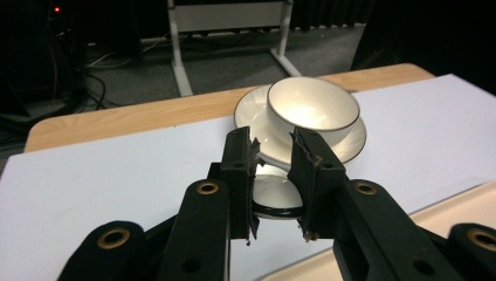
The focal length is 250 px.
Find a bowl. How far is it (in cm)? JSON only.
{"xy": [310, 103], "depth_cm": 36.1}
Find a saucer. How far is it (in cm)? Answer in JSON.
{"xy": [250, 112], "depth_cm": 37.9}
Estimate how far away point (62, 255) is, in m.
0.234
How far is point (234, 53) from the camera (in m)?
1.962
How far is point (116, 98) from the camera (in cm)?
145.6
